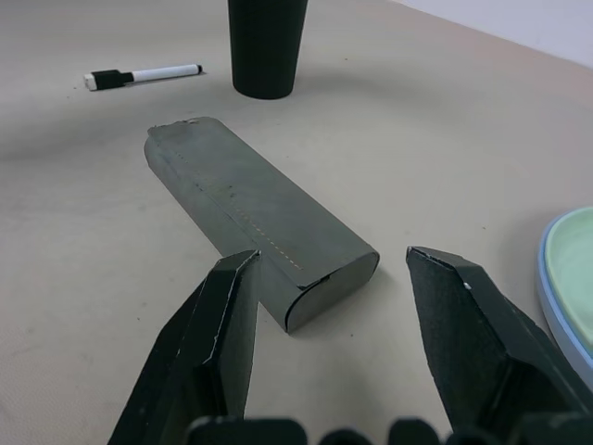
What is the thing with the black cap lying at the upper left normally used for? It is normally used for writing or drawing, usually on a whiteboard.
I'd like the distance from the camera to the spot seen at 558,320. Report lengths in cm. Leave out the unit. 16.2
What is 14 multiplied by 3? 42
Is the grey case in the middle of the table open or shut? The grey case is shut.
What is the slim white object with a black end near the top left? A marker pen
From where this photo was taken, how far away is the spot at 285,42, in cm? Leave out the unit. 30.8
